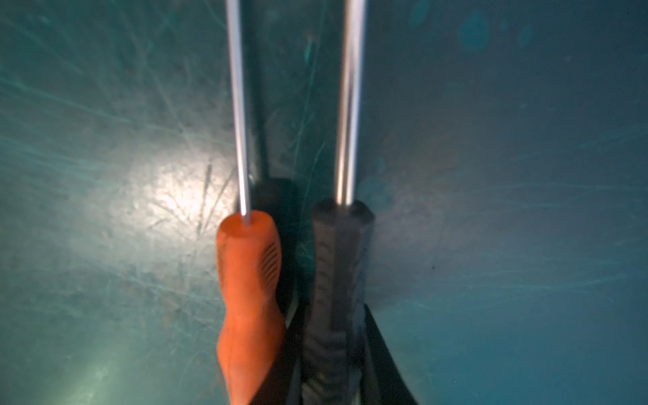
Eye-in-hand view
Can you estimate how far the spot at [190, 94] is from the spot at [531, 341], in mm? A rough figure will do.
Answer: 177
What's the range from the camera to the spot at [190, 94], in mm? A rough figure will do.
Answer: 56
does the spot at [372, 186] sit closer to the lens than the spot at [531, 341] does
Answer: yes
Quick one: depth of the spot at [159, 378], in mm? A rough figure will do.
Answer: 108
